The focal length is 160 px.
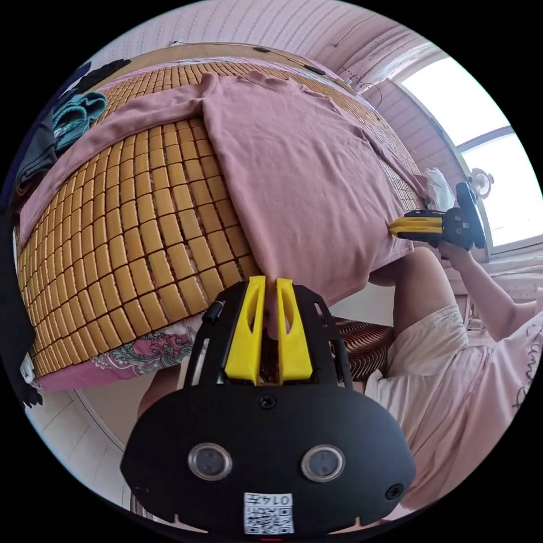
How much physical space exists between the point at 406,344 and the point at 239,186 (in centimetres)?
50.1

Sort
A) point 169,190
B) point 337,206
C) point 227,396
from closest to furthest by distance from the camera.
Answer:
point 227,396, point 169,190, point 337,206

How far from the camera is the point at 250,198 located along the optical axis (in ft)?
0.711

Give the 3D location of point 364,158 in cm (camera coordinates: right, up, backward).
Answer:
(27.9, 36.3, -36.1)

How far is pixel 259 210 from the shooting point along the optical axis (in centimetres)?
22.1

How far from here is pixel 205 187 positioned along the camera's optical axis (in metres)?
0.202

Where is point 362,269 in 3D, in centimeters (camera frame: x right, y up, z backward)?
(18.2, 1.6, -29.9)

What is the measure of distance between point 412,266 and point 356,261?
1.110 ft

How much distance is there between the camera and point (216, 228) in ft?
0.667

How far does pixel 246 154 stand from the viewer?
0.221 m

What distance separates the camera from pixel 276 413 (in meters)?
0.043

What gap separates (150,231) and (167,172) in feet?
0.333

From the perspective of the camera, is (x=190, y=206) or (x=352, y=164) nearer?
(x=190, y=206)

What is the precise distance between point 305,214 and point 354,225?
11.9cm

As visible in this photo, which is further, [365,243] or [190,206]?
[365,243]

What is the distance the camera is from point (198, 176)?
0.198 metres

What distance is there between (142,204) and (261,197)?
6.98 inches

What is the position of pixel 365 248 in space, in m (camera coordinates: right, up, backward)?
(0.190, 0.059, -0.297)

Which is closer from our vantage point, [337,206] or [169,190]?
[169,190]

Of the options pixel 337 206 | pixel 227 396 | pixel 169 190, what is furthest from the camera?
pixel 337 206

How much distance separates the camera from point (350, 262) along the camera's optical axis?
0.284m

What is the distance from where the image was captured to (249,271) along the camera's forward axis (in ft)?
0.696

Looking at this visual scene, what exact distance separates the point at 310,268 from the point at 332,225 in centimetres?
9.6
